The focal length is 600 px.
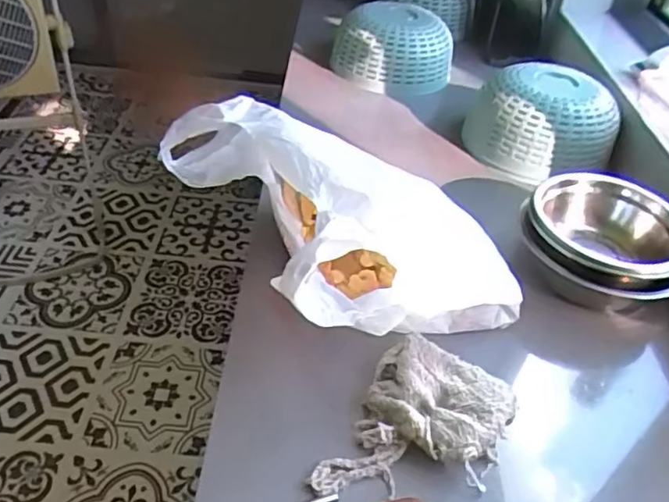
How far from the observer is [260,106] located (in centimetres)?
71.2

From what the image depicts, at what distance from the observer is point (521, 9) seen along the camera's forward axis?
4.084ft

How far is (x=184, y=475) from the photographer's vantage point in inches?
54.61

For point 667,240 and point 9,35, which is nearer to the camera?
point 667,240

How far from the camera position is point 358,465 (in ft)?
1.810

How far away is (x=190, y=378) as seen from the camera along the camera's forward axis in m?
1.584

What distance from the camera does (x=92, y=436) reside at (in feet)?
4.697

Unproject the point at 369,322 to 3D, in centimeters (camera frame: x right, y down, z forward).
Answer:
(2.9, 5.8, 49.5)

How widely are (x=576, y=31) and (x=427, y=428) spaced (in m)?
1.030

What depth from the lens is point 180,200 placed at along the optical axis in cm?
213.9

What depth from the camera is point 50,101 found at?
2543 mm

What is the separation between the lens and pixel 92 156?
94.86 inches

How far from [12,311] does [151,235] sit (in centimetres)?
47.1

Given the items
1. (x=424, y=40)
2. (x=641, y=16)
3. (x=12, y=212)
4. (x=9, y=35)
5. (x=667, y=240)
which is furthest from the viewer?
(x=12, y=212)

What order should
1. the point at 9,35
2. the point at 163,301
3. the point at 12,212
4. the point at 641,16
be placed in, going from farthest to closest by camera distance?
the point at 12,212 → the point at 163,301 → the point at 9,35 → the point at 641,16

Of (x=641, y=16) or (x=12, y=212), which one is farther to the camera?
(x=12, y=212)

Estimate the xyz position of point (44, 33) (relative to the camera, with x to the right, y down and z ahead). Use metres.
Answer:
(-0.717, -0.537, 1.469)

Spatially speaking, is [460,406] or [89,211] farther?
[89,211]

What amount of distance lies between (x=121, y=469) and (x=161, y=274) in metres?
0.637

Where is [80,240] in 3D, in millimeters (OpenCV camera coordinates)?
(-819, -33, 1924)

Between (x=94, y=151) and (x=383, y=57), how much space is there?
1722 mm

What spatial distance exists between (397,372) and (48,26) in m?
1.367

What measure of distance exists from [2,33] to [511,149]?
49.63 inches
